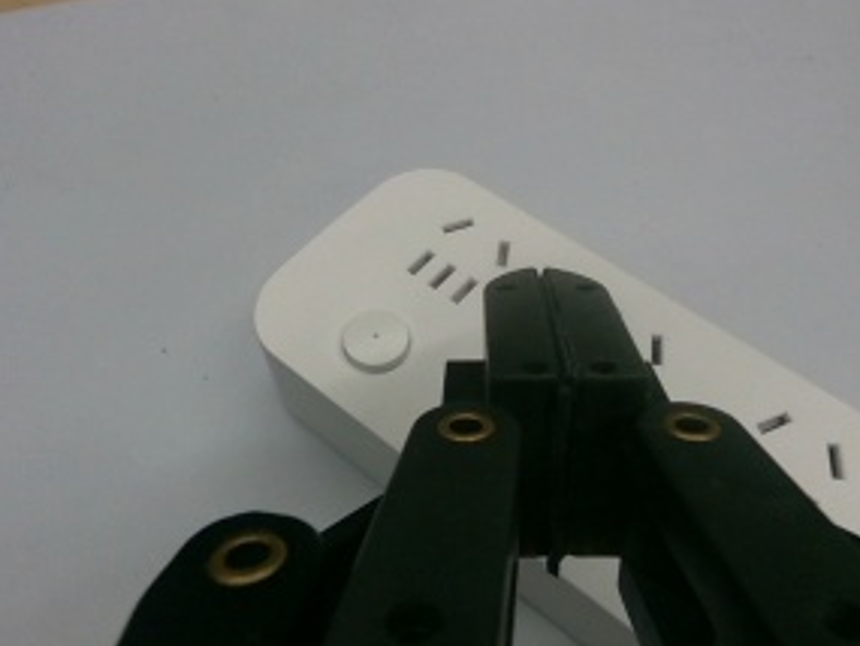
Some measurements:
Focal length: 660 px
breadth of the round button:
1.4 cm
